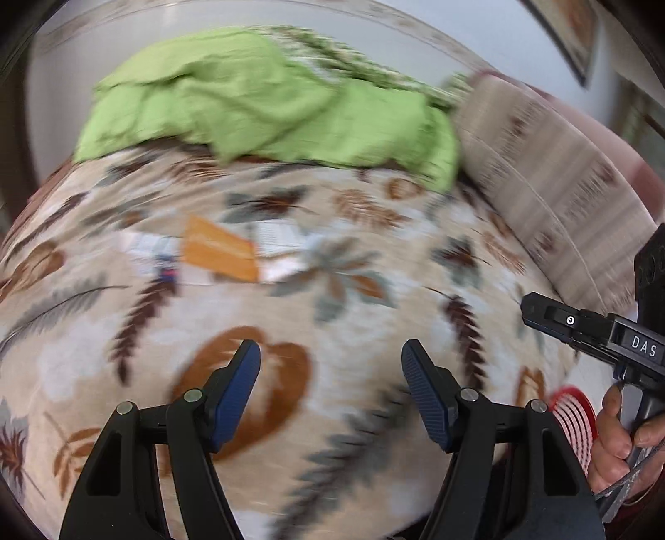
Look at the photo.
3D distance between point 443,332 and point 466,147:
630 millimetres
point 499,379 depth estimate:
263 millimetres
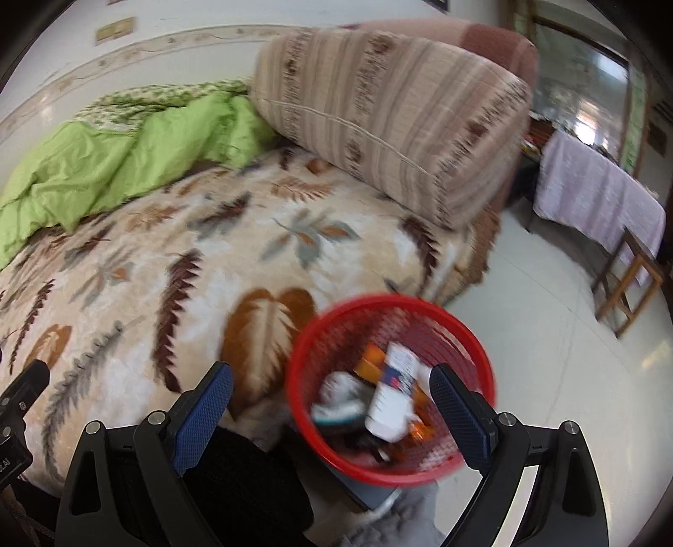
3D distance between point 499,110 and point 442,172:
144 millimetres
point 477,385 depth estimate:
233 millimetres
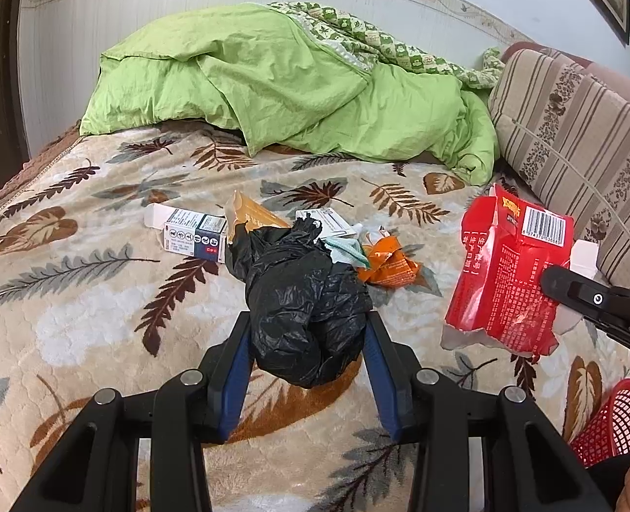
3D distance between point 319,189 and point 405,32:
780 millimetres
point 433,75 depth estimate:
706 millimetres
